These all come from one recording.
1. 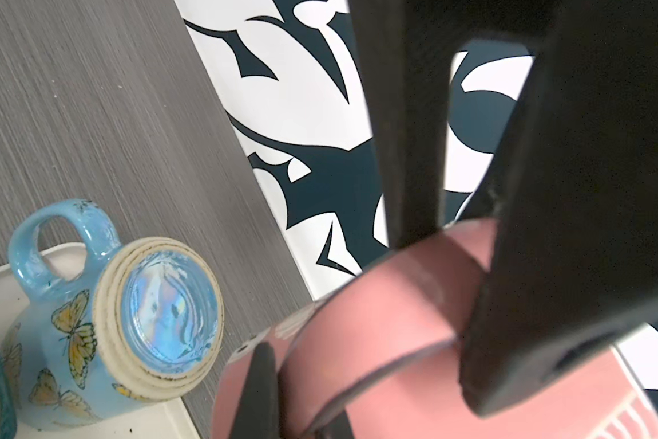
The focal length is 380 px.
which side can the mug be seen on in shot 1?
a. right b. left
b. left

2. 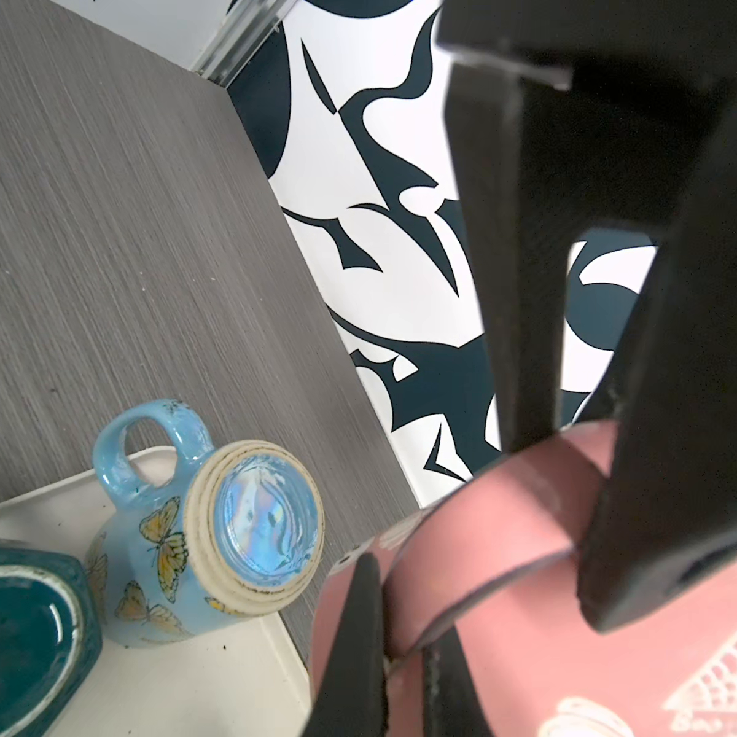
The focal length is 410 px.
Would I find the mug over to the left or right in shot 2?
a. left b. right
a. left

